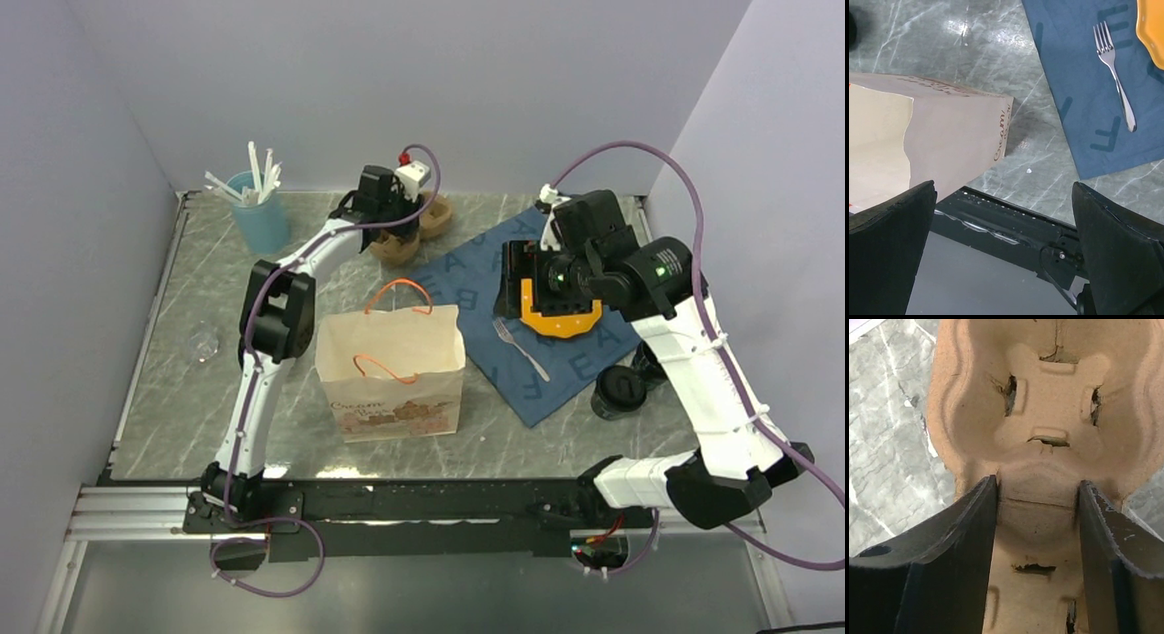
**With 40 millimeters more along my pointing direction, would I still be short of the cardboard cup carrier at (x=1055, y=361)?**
yes

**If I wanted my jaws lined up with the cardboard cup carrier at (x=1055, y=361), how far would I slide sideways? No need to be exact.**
6 millimeters right

